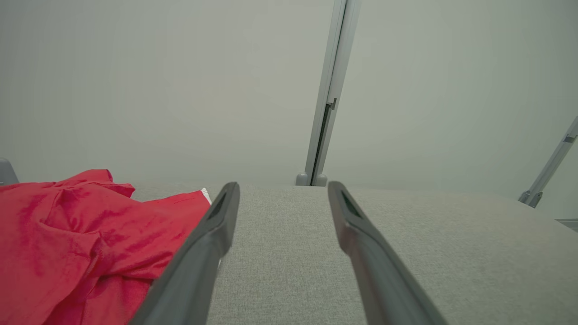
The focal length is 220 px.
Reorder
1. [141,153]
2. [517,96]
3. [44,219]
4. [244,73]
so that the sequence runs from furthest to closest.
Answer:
[517,96] > [141,153] > [244,73] > [44,219]

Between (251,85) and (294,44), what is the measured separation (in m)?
0.157

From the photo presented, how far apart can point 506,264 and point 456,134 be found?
2.024 feet

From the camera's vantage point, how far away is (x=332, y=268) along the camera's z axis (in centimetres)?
25.8

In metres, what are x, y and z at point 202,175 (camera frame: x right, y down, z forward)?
(-0.287, 0.010, 0.726)

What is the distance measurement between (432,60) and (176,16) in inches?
27.91

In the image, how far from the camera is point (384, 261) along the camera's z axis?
0.065 m

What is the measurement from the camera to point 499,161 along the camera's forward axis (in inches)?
33.66

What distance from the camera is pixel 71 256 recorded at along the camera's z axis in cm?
16.4

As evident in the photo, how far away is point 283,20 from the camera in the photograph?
1.825 ft

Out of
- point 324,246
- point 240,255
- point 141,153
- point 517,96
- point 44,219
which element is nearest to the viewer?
point 44,219

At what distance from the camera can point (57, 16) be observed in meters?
0.480

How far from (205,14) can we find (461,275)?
2.336 feet

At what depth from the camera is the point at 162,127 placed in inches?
25.13

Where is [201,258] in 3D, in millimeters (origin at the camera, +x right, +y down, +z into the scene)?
(-27, 26, 67)

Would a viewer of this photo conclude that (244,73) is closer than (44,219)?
No

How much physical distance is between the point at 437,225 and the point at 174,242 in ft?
1.274

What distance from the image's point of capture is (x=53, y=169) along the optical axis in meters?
0.651

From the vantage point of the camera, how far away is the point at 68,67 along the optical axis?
0.534 metres

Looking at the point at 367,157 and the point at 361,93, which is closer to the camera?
the point at 361,93

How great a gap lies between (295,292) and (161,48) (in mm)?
635

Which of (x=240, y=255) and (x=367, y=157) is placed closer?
(x=240, y=255)

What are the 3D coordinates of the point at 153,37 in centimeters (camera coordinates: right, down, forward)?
(-33.8, -33.4, 53.3)
